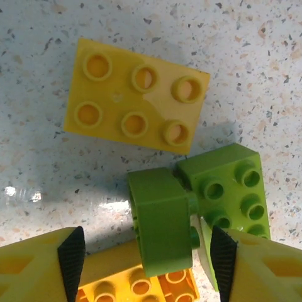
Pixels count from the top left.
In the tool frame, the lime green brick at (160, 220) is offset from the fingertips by 0.4 cm right, 1.1 cm up and 0.1 cm back.
